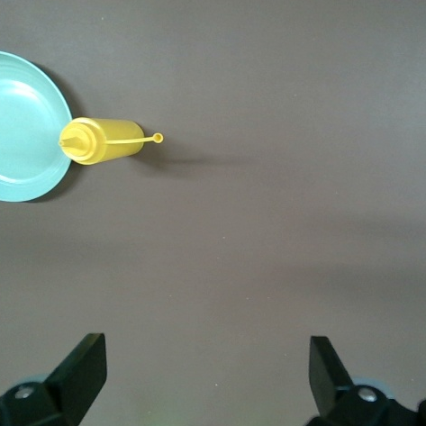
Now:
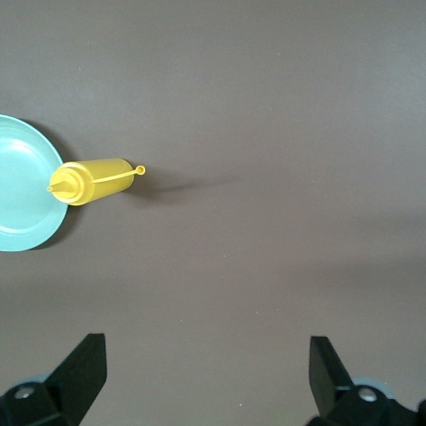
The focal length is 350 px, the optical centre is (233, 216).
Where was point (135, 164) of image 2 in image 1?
[148, 130]
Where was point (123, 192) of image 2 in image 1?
[130, 157]
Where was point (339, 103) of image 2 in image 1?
[365, 100]
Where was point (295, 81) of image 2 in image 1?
[326, 70]
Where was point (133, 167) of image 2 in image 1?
[146, 134]
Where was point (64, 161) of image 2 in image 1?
[74, 115]
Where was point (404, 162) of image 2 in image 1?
[419, 171]
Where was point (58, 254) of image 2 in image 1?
[53, 210]
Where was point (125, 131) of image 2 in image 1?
[141, 93]
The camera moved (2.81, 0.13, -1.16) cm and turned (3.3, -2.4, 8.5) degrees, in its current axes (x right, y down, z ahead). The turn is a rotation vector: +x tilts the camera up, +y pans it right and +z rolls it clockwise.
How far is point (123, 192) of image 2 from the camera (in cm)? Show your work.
In image 1: (130, 157)
Lens distortion: small
Without the rotation = (130, 157) rotated by (-3.3, 2.4, -8.5) degrees = (140, 193)
Shift in x = 140 - 123 = 17 px
Pixels from centre = 140 - 233 = -93 px
Depth = (focal length * move right - pixels from centre * move ahead) / shift = (350 * 2.81 - (-93) * (-1.16)) / 17 = (983.5 - 107.88) / 17 = 875.62 / 17 = 51.5 cm
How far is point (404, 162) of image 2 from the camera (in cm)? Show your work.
In image 1: (419, 171)
Lens distortion: small
Without the rotation = (419, 171) rotated by (-3.3, 2.4, -8.5) degrees = (429, 162)
Shift in x = 429 - 404 = 25 px
Pixels from centre = 429 - 233 = 196 px
Depth = (focal length * move right - pixels from centre * move ahead) / shift = (350 * 2.81 - 196 * (-1.16)) / 25 = (983.5 - (-227.36)) / 25 = 1210.86 / 25 = 48.4 cm
